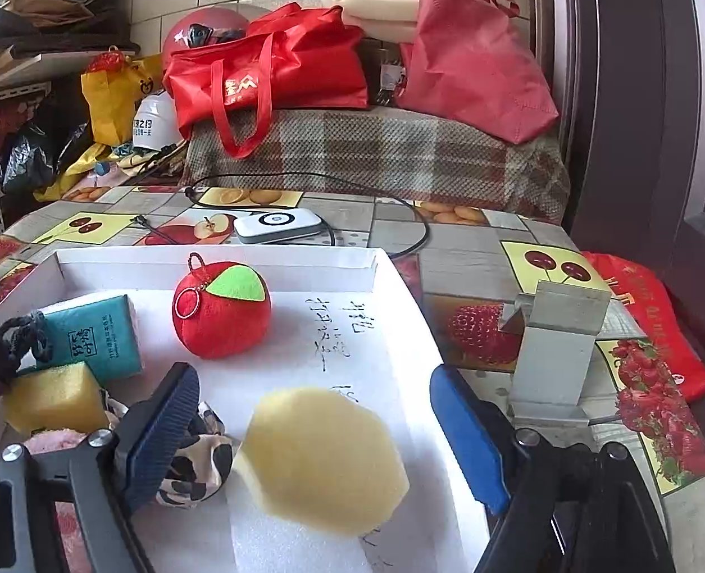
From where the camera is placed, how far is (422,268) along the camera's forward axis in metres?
0.328

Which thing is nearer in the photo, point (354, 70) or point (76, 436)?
point (76, 436)

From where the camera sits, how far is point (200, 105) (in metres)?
0.523

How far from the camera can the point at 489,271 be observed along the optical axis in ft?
1.074

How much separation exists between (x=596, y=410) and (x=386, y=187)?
48.7 cm

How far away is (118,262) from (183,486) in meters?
0.213

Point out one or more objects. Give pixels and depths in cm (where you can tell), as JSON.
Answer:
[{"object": "grey metal bracket", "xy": [554, 342], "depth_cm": 18.5}, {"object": "apple", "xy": [223, 312], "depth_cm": 18.3}, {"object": "pale sponge", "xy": [324, 460], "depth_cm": 11.1}, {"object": "tray", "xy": [215, 253]}]

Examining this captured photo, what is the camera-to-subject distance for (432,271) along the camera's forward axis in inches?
12.83

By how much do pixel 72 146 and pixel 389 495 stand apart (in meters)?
1.031

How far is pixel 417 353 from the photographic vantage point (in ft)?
0.620

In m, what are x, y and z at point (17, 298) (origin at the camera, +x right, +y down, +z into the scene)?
(-0.259, 0.013, 0.176)

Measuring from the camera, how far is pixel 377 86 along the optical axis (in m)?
0.653

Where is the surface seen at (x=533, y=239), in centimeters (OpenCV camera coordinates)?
(22.7, -5.6, 38.9)

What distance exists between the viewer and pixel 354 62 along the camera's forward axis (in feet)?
1.719

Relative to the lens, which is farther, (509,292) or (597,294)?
(509,292)

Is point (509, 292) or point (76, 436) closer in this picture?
point (76, 436)

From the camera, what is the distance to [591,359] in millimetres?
222

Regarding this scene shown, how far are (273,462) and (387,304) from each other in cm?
15.3
